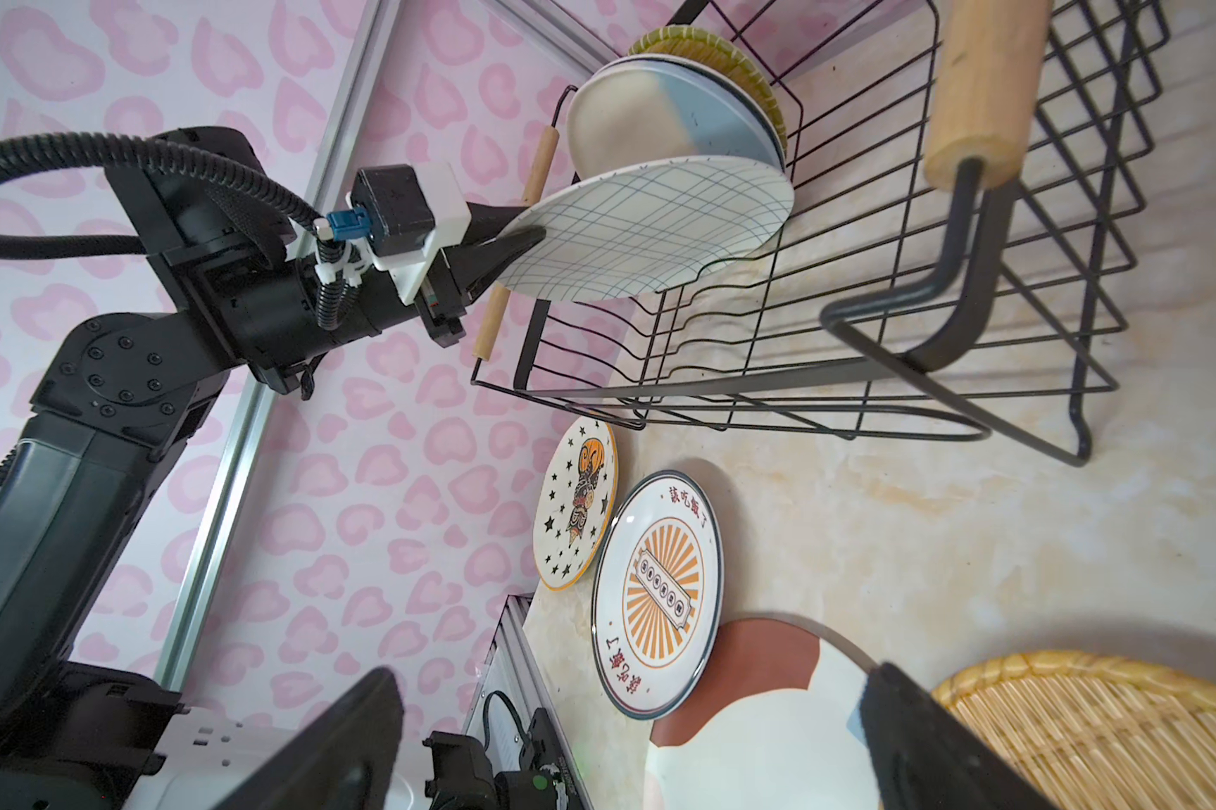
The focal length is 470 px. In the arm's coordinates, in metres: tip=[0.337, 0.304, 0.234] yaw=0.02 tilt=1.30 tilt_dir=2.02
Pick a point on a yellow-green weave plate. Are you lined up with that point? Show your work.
Yellow-green weave plate: pixel (693, 41)
Spot straight below the gripper: (1055, 726)
Error right in the image ≈ -0.002 m
Error up in the image ≈ 0.423 m
Image right, in the arm's axes = (cos(yaw), sin(yaw)) = (cos(0.02), sin(0.02)) = (1.000, 0.020)
Image up, in the arm's axes = (-sin(yaw), cos(yaw)) = (-0.020, 1.000)
Move = error right · image right + error up · image up = -0.002 · (1.000, 0.020) + 0.423 · (-0.020, 1.000) = (-0.010, 0.423) m
New position = tip + move = (0.337, 0.304) + (-0.010, 0.423) = (0.327, 0.727) m
Length of the move = √((-0.010)² + 0.423²) = 0.423 m
Lined up (within 0.02 m)? 0.423 ≥ 0.02, so no
